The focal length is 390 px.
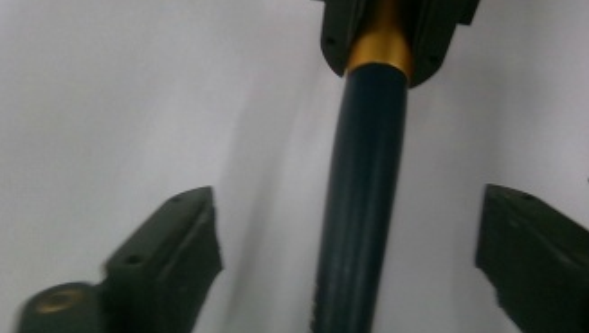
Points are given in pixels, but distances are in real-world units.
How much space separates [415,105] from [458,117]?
1.9 centimetres

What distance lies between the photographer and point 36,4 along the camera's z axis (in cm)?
17.0

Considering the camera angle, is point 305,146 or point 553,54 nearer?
point 305,146

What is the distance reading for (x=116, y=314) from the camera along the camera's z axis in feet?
0.21

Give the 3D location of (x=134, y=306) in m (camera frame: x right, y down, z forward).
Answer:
(-0.026, 0.023, 0.063)

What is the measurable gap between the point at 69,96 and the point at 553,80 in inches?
8.05

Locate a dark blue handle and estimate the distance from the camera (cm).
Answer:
[361,220], 8.6 cm

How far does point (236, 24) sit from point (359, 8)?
8.4 cm

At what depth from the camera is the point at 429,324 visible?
131 mm

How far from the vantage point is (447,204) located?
0.486 ft

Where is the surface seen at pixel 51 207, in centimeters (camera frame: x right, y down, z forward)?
(-8.5, 1.5, 13.9)

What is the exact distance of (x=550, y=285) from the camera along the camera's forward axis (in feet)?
0.22

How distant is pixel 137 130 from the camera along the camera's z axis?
0.497 feet

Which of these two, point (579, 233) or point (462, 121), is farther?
point (462, 121)

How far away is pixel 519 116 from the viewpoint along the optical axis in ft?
0.54

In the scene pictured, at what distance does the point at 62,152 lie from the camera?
147 millimetres

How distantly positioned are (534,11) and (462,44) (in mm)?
45

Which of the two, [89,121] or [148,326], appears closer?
[148,326]
